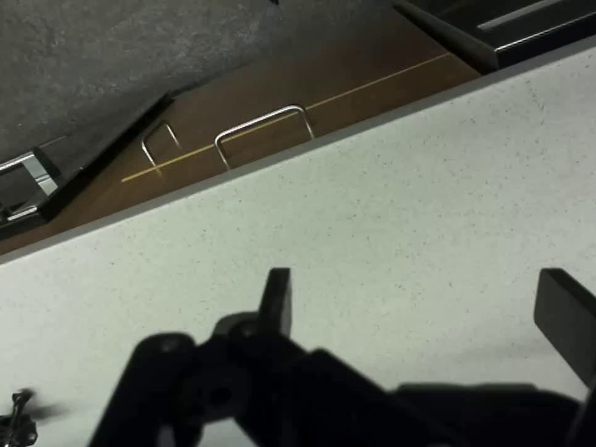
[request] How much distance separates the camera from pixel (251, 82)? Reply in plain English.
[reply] The camera is 85.3 cm from pixel (251, 82).
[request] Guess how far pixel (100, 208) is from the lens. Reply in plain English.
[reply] Maybe 56.6 cm.
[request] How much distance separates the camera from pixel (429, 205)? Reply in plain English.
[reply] Roughly 40.0 cm from the viewpoint.
